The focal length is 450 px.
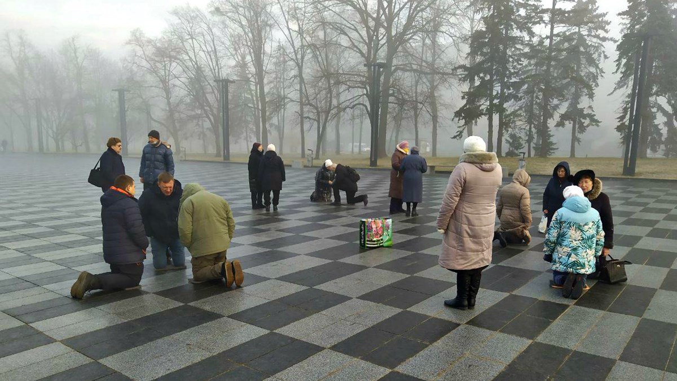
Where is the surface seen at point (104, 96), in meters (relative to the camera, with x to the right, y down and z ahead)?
(-35.94, -14.36, 69.50)

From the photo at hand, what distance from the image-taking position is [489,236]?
184 inches

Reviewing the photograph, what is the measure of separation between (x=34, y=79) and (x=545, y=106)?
211 ft

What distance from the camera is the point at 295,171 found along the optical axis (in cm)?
2758

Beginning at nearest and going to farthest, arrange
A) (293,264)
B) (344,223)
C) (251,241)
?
1. (293,264)
2. (251,241)
3. (344,223)

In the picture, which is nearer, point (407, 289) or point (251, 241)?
point (407, 289)

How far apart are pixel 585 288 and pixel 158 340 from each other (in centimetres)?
489

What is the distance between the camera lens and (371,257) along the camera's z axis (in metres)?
7.16

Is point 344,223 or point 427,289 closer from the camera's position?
point 427,289

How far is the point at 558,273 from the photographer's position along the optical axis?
5566 mm

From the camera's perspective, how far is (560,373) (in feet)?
11.6

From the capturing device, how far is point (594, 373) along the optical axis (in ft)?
11.5

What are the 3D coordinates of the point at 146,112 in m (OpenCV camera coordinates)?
(-22.37, -9.07, 52.78)

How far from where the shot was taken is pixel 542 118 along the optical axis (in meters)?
37.0

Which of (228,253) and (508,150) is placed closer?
(228,253)

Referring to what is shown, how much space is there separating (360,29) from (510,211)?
104ft

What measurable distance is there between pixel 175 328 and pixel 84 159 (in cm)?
4645

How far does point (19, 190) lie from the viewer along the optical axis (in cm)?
1681

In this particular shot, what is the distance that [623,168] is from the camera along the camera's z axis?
22234 mm

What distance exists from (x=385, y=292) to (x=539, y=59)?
114 ft

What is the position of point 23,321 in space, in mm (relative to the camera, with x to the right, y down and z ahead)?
(-3190, 1325, 4590)

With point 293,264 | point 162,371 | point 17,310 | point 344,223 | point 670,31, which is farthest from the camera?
point 670,31

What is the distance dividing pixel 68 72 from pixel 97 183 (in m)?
66.8
